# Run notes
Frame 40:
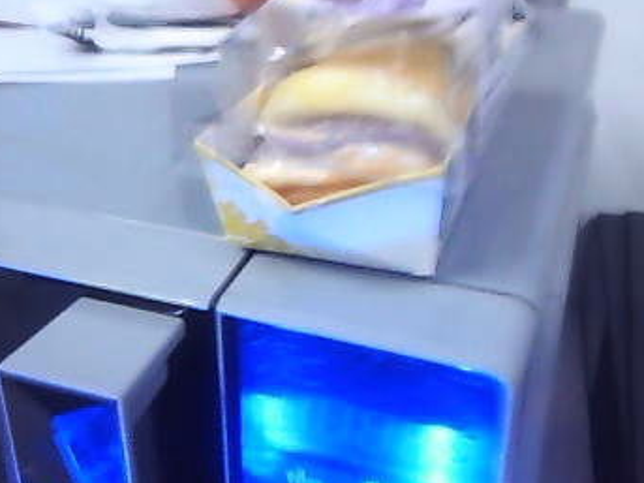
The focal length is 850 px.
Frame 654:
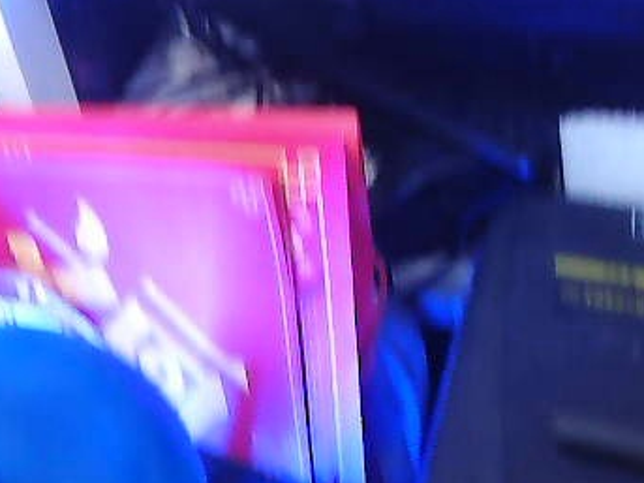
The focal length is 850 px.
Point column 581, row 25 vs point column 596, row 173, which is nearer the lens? point column 596, row 173
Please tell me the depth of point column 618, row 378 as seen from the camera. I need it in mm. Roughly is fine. ~425 mm
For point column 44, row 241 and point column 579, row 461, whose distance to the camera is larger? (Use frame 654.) point column 44, row 241
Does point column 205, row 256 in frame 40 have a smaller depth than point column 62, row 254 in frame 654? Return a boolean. true
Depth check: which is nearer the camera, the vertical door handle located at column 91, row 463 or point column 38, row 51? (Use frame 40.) the vertical door handle located at column 91, row 463
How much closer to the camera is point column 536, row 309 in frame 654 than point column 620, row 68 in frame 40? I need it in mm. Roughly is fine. 150 mm
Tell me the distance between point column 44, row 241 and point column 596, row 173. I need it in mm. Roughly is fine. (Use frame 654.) ~392 mm
